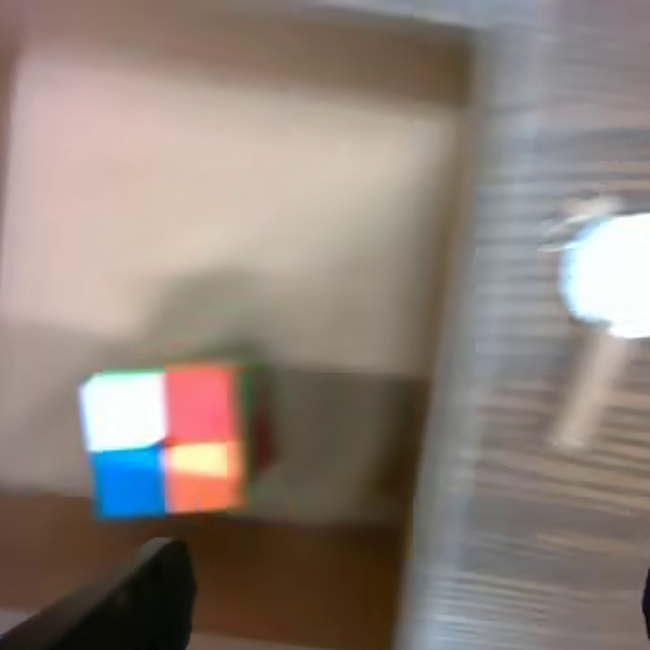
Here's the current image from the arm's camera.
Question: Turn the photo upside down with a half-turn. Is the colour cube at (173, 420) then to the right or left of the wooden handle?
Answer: right

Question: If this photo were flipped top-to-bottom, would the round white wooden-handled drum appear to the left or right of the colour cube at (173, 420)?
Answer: right

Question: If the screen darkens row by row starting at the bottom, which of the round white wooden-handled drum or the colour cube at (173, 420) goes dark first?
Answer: the colour cube

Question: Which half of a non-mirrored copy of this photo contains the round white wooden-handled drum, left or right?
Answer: right

